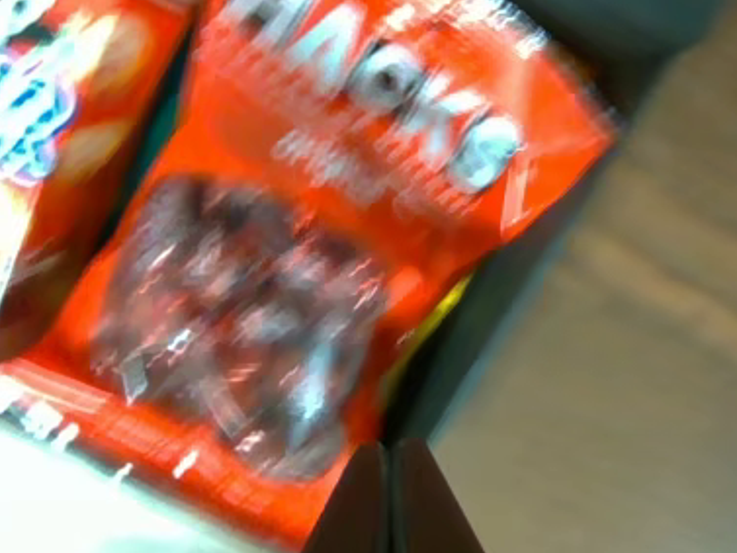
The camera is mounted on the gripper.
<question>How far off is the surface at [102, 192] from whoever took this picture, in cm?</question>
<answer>18.4 cm.</answer>
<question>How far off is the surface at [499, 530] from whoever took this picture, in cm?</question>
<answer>27.5 cm.</answer>
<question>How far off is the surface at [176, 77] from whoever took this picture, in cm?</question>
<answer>18.0 cm.</answer>
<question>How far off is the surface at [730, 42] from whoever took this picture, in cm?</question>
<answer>21.8 cm.</answer>
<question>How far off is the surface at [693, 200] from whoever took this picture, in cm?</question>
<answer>23.3 cm.</answer>
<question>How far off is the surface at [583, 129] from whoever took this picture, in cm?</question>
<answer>15.6 cm.</answer>
